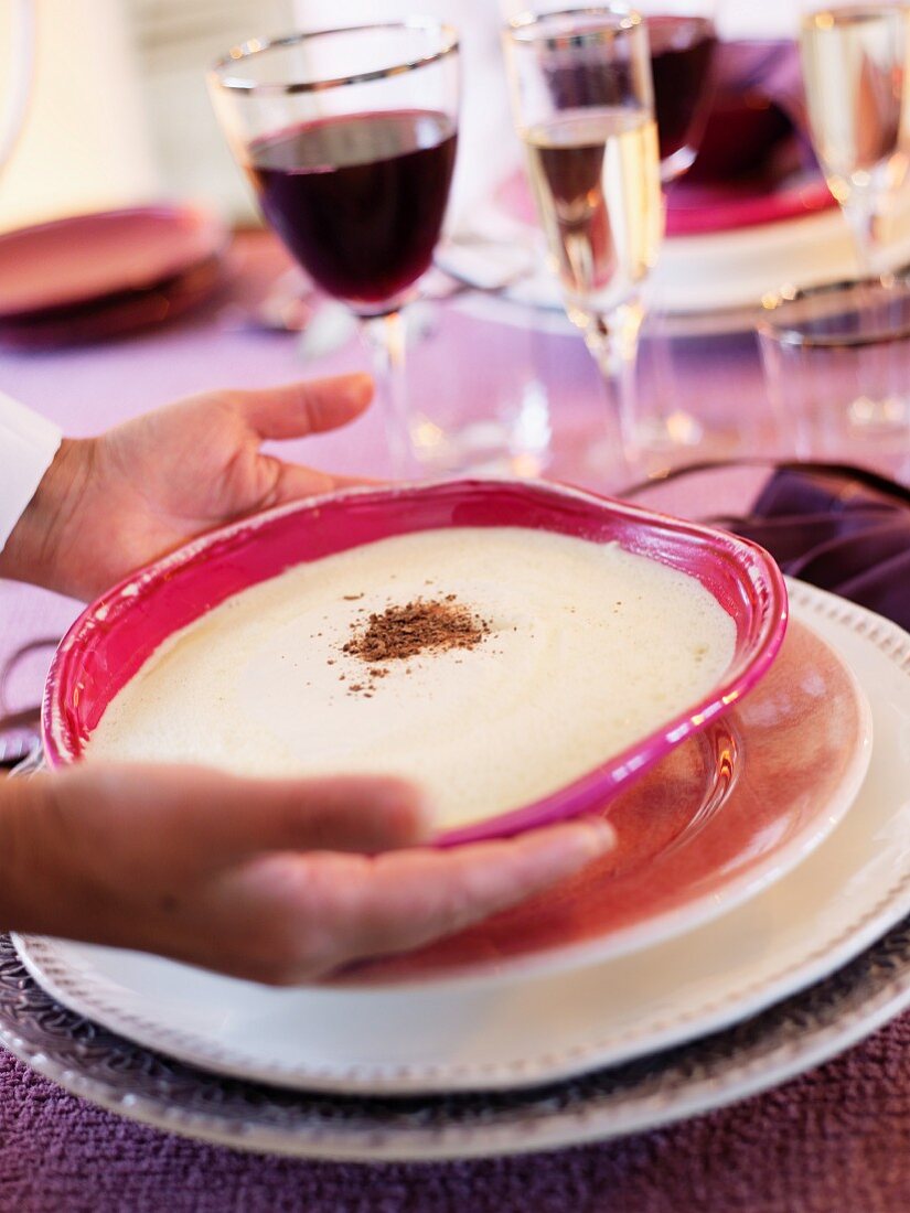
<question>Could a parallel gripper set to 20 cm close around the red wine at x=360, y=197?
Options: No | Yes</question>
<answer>Yes</answer>
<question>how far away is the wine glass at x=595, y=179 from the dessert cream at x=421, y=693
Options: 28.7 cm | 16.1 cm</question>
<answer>28.7 cm</answer>
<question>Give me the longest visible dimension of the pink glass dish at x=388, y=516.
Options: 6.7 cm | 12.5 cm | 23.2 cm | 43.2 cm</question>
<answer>23.2 cm</answer>
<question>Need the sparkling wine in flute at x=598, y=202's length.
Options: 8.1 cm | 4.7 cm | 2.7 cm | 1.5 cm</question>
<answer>8.1 cm</answer>
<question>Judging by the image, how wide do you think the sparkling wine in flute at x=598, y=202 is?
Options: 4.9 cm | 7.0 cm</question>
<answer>4.9 cm</answer>
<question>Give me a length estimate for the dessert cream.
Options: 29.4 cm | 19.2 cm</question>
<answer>19.2 cm</answer>
